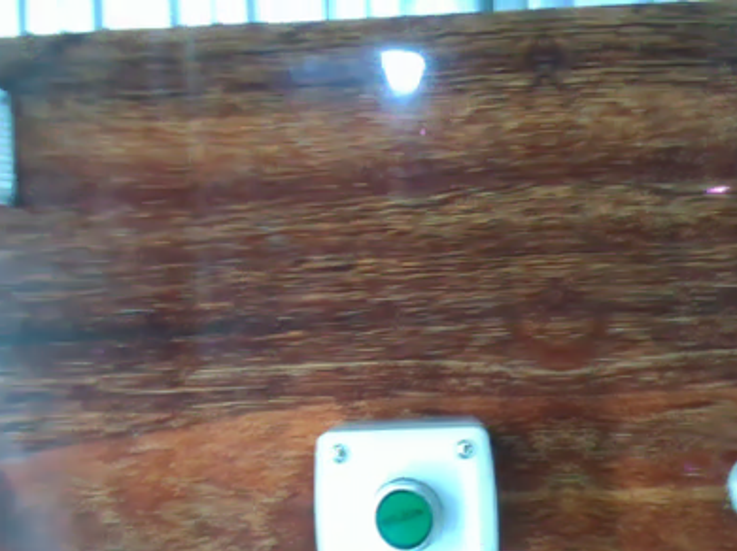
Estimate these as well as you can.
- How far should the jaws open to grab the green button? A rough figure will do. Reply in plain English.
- I'd say 2 centimeters.
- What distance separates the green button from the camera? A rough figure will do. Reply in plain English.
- It's roughly 34 centimeters from the lens.
